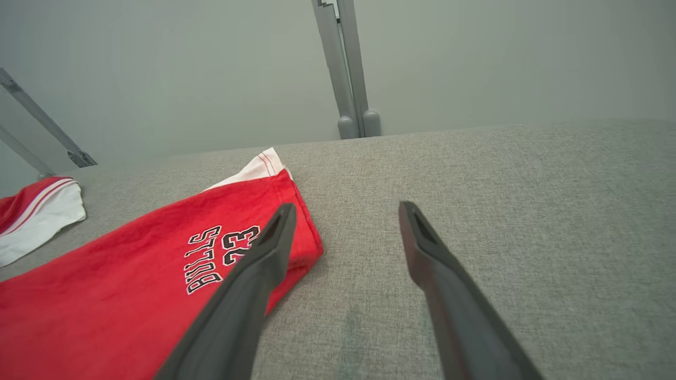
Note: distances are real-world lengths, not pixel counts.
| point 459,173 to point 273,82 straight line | 48.2 cm |
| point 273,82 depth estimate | 57.7 cm |
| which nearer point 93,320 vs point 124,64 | point 93,320 |
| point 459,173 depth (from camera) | 23.2 cm |
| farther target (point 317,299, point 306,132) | point 306,132 |
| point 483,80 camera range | 50.7 cm |
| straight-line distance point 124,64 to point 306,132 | 46.9 cm |
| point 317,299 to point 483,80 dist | 53.2 cm |
